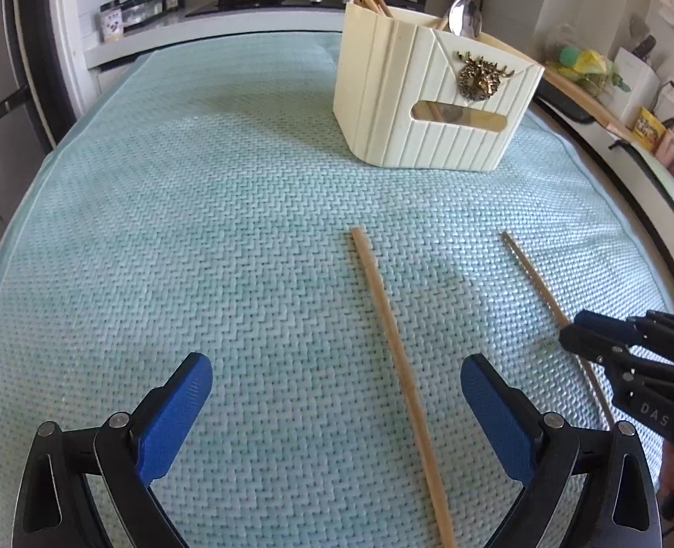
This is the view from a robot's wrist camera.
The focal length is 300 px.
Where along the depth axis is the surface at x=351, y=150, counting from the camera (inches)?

9.5 inches

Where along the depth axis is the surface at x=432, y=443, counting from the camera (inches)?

5.0 inches

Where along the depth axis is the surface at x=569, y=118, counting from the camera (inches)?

15.6 inches

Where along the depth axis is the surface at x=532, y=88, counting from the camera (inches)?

7.0 inches

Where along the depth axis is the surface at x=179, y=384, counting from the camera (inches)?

3.3 inches

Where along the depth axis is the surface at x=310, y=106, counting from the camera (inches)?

11.5 inches

